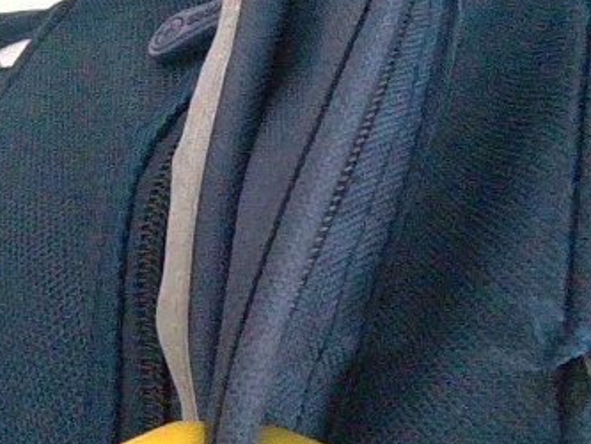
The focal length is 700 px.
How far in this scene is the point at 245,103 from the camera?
11.0cm

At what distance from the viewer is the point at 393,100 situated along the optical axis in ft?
0.321

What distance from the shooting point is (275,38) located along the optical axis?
0.116 meters

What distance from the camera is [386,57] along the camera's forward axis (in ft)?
0.315

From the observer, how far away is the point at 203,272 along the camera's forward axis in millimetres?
103

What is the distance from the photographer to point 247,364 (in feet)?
0.266

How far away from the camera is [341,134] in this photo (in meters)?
0.091
